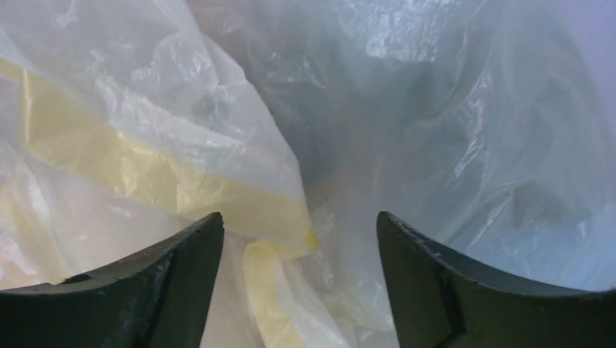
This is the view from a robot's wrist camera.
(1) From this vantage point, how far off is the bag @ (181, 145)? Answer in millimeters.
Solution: Around 136mm.
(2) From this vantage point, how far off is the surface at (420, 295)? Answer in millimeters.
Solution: Around 95mm.
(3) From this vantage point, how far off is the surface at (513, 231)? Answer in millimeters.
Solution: Around 176mm.
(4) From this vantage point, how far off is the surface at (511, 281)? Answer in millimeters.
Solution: Around 72mm.
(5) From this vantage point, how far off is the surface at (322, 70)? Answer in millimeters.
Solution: Around 191mm.
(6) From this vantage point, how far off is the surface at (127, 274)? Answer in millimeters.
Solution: Around 76mm.
